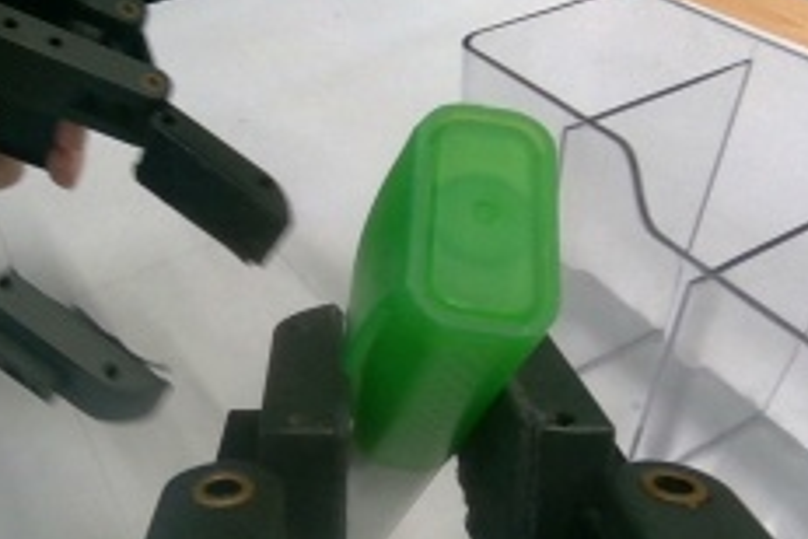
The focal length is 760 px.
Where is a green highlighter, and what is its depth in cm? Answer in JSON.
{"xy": [456, 288], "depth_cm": 7.0}
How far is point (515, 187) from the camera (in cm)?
7.3
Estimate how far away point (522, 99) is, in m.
0.179
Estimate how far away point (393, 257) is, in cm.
7.4
